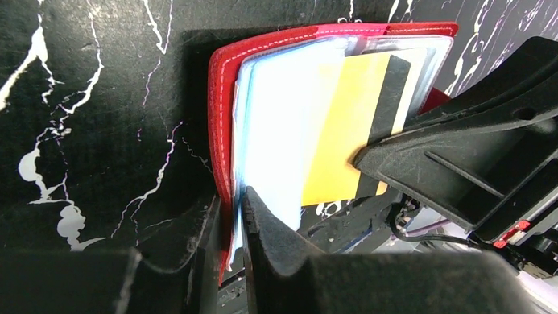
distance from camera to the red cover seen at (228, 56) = 104mm
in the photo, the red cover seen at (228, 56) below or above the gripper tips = above
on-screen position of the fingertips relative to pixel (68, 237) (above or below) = above
